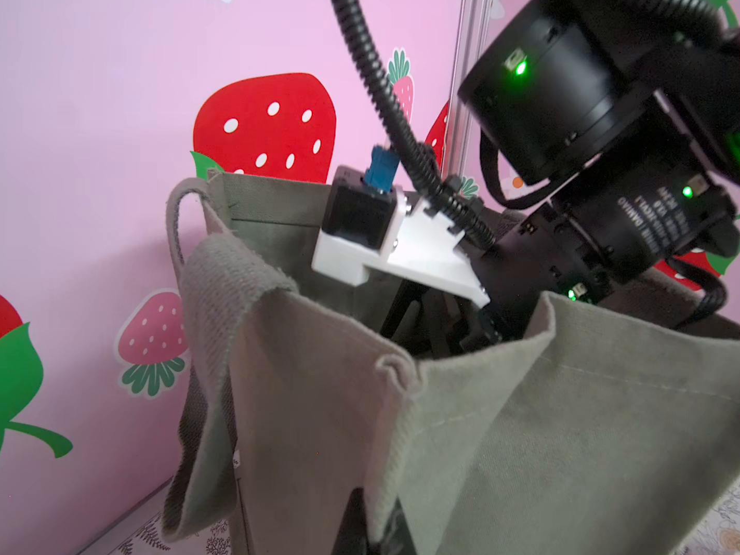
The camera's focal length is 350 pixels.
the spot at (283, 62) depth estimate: 352mm
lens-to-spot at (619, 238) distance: 143mm
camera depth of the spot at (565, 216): 157mm
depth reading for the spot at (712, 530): 308mm
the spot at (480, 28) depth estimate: 574mm
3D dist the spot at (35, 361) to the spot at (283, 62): 312mm
